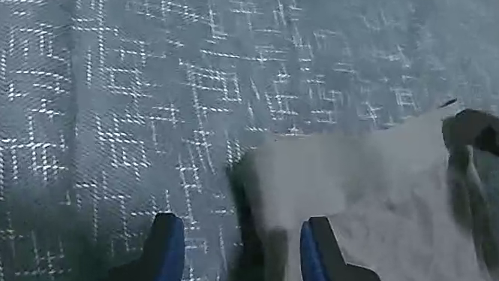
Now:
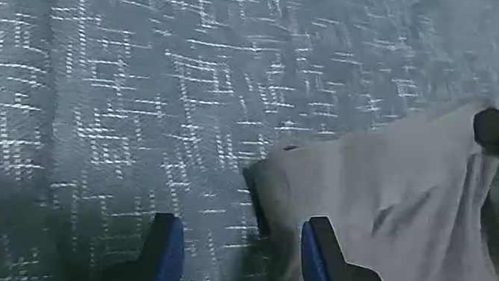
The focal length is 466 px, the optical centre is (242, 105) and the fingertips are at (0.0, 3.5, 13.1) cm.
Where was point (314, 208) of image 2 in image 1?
[312, 208]
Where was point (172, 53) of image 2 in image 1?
[185, 63]
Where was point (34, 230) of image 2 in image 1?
[58, 227]
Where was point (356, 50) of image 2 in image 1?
[355, 60]
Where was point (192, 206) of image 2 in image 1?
[203, 207]
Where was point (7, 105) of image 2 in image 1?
[33, 110]
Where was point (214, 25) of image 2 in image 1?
[223, 37]
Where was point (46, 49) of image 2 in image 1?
[68, 58]
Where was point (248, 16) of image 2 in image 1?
[255, 28]
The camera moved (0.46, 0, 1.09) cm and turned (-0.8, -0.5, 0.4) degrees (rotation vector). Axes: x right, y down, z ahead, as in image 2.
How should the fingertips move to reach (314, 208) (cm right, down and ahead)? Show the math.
Match in image 1: (312, 208)
Lens distortion: small
With the camera's turn undone = (312, 208) rotated by (0.8, 0.5, -0.4) degrees = (317, 201)
Disparity in y = 201 - 208 = -7 px, too small to triangulate
Depth by eye ~ 16.6 cm
Right of the camera = (x - centre x) * depth / focal length = (314 - 242) * 16.6 / 466 = 2.6 cm
Down from the camera = (y - centre y) * depth / focal length = (208 - 105) * 16.6 / 466 = 3.7 cm
Offset = (right, down, depth) - fingertips = (2.6, 3.7, 16.6) - (0.0, 3.5, 13.1) = (2.6, 0.2, 3.5) cm
If I closed now, would that point be between the fingertips? no
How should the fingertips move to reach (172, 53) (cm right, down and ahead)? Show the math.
Match in image 1: (185, 63)
Lens distortion: small
With the camera's turn undone = (185, 63) rotated by (0.8, 0.5, -0.4) degrees = (189, 57)
Disparity in x = 189 - 172 = 17 px
Pixels from centre = 189 - 242 = -53 px
Depth = (focal length * move right - pixels from centre * move ahead) / disparity = (466 * 0.46 - (-53) * 1.09) / 17 = (214.36 - (-57.77)) / 17 = 272.13 / 17 = 16.0 cm
Right of the camera = (x - centre x) * depth / focal length = (172 - 242) * 16.0 / 466 = -2.4 cm
Down from the camera = (y - centre y) * depth / focal length = (53 - 105) * 16.0 / 466 = -1.8 cm
Offset = (right, down, depth) - fingertips = (-2.4, -1.8, 16.0) - (0.0, 3.5, 13.1) = (-2.4, -5.3, 2.9) cm
If I closed now, would that point be between the fingertips? no
